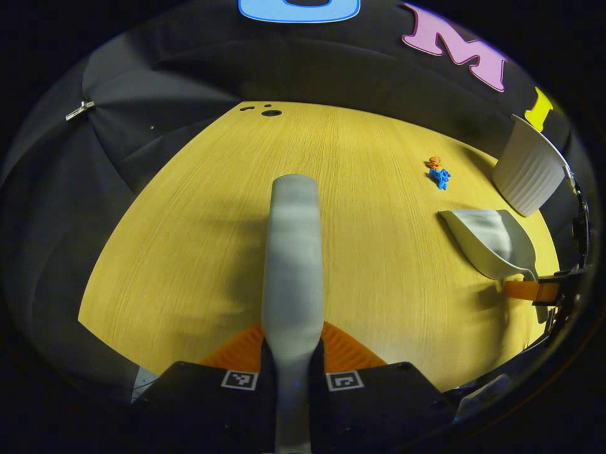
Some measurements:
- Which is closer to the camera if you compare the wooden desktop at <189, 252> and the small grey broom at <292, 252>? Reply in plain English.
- The small grey broom is in front.
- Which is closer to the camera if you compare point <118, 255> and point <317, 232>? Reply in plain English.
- Point <317, 232> is in front.
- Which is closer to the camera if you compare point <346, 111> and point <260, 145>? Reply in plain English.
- Point <260, 145> is in front.
